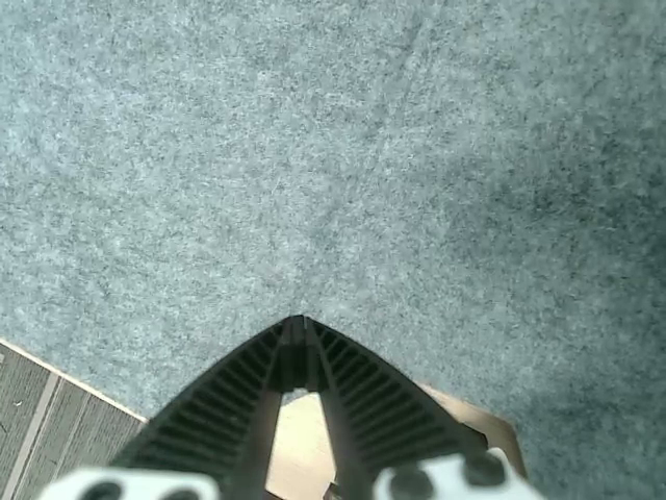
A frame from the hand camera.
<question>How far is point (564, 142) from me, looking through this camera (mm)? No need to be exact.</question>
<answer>217 mm</answer>
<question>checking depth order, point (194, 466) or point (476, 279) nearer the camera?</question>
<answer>point (194, 466)</answer>
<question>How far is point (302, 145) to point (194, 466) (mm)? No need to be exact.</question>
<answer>179 mm</answer>
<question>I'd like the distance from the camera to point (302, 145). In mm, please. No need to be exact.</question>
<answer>233 mm</answer>
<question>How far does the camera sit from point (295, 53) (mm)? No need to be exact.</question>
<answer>228 mm</answer>
